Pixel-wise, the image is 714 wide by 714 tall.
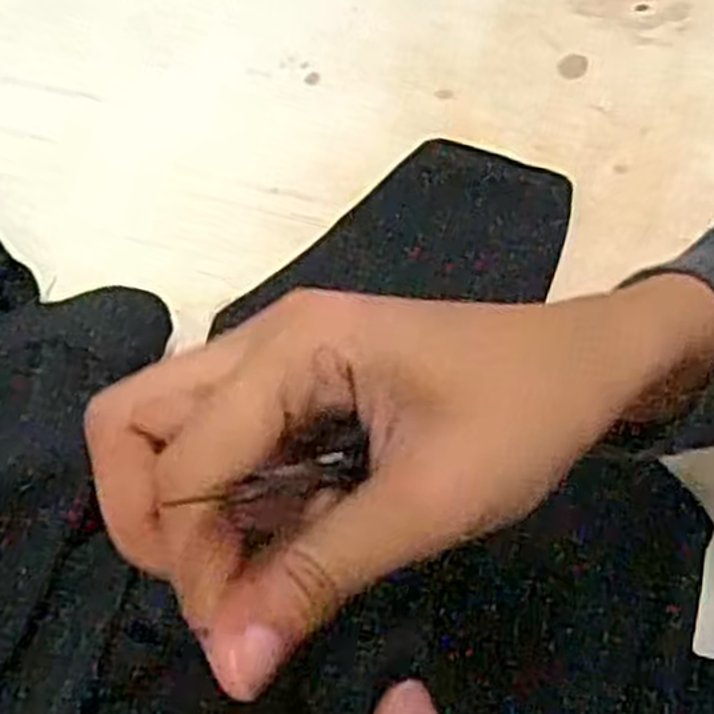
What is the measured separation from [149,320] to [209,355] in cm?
26.1

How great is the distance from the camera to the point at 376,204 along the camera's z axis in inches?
21.23

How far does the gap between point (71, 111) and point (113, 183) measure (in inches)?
2.84

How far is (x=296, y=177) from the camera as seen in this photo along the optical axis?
0.573 metres

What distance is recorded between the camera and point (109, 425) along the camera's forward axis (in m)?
0.239

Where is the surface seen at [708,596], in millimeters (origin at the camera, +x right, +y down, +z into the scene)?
(145, 99, 407)

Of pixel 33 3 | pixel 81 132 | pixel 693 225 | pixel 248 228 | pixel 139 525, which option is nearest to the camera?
pixel 139 525

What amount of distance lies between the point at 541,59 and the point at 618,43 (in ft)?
0.157

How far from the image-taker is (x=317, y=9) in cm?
64.0

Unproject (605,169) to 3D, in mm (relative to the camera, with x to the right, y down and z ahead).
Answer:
(136, -103, 533)

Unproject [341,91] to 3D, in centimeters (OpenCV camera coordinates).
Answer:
(-0.9, -16.1, 60.3)

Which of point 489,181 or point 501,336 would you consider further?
point 489,181

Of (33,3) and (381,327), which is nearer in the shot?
(381,327)

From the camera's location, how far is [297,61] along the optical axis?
0.622m

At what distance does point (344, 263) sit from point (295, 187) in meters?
0.069

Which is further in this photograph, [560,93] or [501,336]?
[560,93]

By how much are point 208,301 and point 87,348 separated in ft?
0.230

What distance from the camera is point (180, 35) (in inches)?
25.70

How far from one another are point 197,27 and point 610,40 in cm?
26.7

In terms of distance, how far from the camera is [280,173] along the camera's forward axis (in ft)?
1.890

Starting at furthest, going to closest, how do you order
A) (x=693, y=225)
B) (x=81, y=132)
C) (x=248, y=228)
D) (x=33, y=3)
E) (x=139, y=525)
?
(x=33, y=3), (x=81, y=132), (x=248, y=228), (x=693, y=225), (x=139, y=525)

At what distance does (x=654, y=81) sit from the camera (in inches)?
22.06

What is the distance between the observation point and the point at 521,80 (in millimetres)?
581
